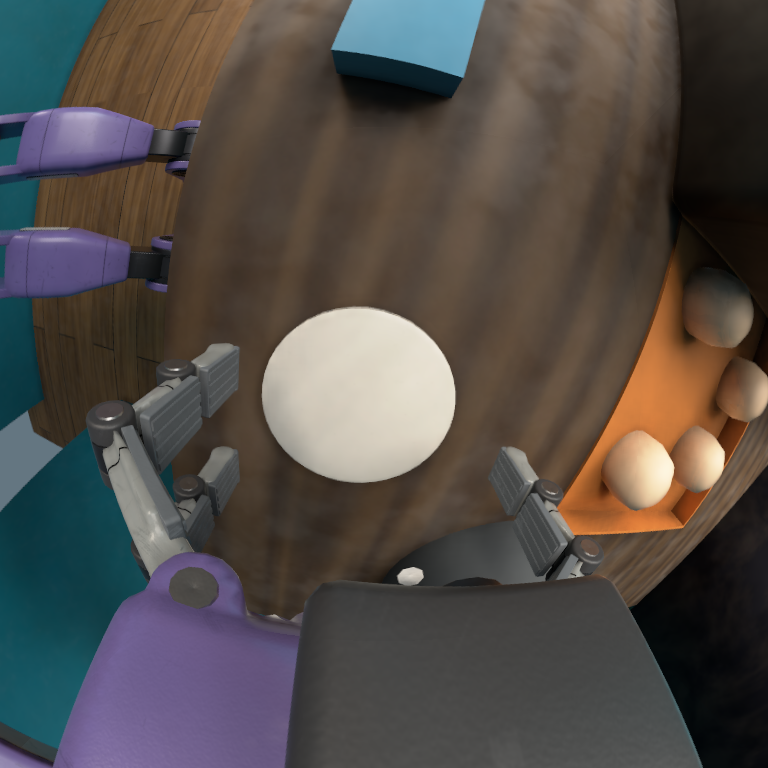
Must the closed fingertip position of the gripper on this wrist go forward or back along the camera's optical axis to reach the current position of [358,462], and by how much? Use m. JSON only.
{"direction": "forward", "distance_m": 0.044}

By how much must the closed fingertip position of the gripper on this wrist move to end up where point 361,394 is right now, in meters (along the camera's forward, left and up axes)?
(0.026, 0.006, 0.023)

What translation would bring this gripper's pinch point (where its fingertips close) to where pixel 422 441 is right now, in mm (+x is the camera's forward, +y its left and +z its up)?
(39, -29, -5)

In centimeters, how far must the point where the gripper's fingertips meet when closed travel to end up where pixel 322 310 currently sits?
7.2

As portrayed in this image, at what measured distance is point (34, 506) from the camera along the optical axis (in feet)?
1.62

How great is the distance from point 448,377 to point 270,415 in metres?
0.10

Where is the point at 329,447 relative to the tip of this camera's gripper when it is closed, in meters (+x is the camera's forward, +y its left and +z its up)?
(0.039, 0.026, -0.009)

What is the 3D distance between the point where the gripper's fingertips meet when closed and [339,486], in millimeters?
75

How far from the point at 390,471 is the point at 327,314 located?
0.337 feet

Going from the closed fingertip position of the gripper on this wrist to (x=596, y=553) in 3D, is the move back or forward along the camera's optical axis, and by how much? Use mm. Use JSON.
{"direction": "back", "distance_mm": 63}

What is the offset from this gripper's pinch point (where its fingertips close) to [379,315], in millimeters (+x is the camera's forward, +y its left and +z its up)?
(9, -4, 63)

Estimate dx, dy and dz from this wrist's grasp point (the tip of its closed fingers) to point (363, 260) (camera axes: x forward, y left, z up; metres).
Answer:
(0.003, 0.004, 0.090)

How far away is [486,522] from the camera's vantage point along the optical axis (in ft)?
0.76

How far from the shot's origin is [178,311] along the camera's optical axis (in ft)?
0.52

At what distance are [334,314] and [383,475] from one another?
0.340 feet

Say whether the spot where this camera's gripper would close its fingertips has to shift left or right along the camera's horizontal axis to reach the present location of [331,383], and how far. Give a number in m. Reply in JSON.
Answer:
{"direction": "left", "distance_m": 0.022}

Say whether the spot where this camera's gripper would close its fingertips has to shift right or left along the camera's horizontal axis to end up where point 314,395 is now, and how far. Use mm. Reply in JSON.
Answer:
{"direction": "left", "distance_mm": 32}

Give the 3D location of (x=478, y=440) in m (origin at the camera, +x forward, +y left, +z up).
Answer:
(0.199, -0.060, -0.036)

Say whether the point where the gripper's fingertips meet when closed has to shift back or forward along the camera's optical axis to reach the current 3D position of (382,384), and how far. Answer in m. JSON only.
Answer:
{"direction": "forward", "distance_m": 0.024}

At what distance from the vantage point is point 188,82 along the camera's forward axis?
614mm
